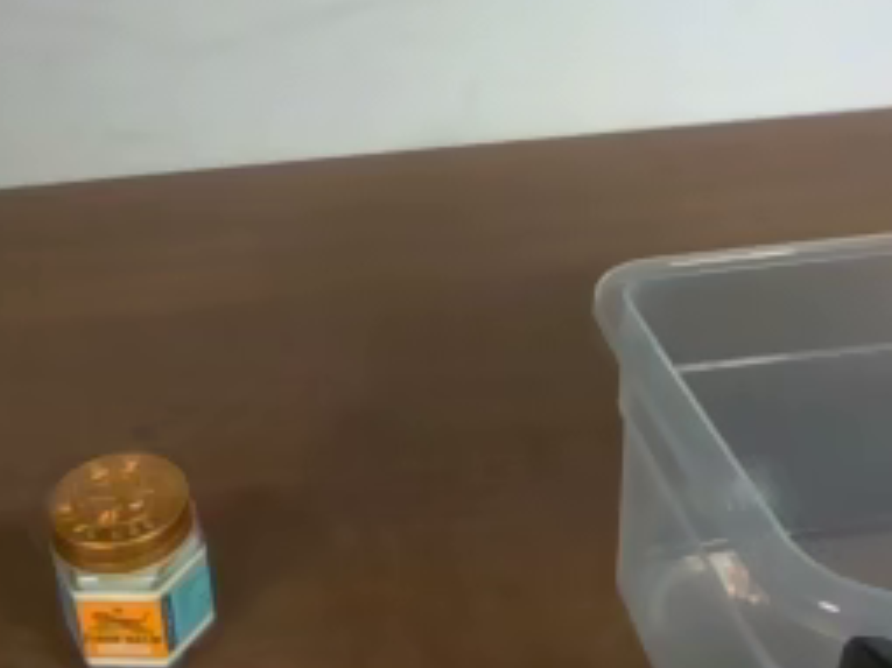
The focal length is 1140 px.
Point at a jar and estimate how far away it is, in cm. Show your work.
Location: (120, 505)
Edge pixels: (111, 455), (149, 665)
Apparent span = sqrt((149 - 111)**2 + (665 - 455)**2) = 213 px
True span ~ 5.8 cm
Depth = focal length * true span / apparent span = 1140 * 5.8 / 213 = 31.0 cm
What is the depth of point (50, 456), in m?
0.407
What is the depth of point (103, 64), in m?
0.594
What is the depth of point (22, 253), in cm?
55.0
